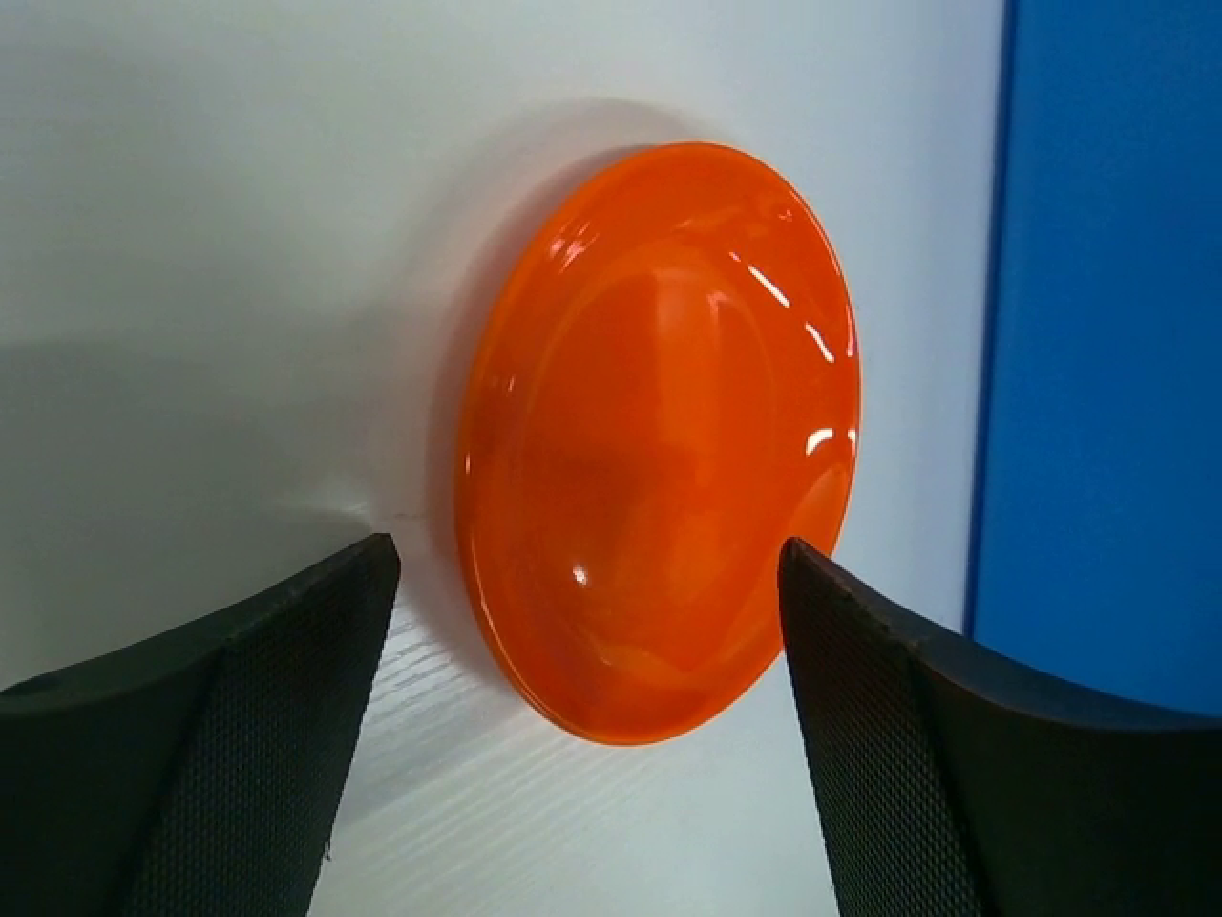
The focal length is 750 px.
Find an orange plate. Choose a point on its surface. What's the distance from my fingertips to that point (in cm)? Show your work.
Where the fingertips would meet: pixel (580, 549), depth: about 14.9 cm
Orange plate: pixel (663, 402), depth: about 19.2 cm
Ahead = object depth - fingertip depth = 19.2 - 14.9 = 4.3 cm
Right of the fingertips: about 1.9 cm
Down from the fingertips: about -3.3 cm
Distance = sqrt(ahead^2 + right^2 + down^2) = sqrt(4.3^2 + 1.9^2 + (-3.3)^2) = 5.7 cm
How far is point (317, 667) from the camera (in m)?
0.11
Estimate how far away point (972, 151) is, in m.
0.31
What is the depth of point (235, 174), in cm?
12.0
